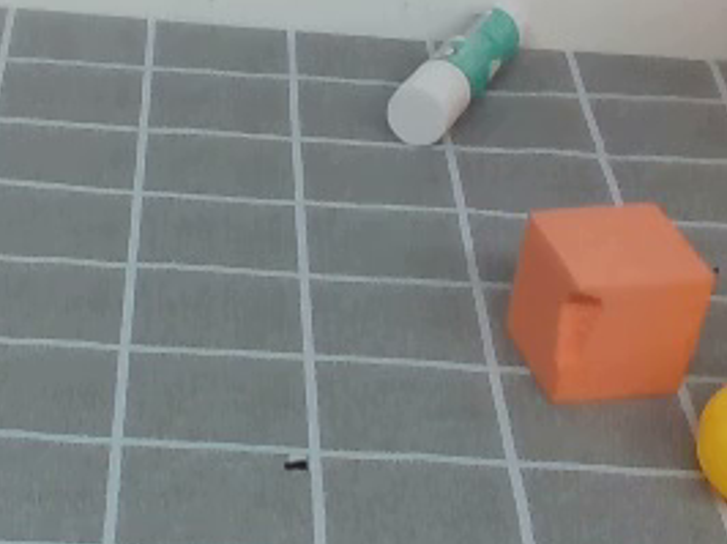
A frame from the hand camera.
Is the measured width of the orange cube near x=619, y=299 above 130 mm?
No
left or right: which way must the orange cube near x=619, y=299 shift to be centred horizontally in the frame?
Left
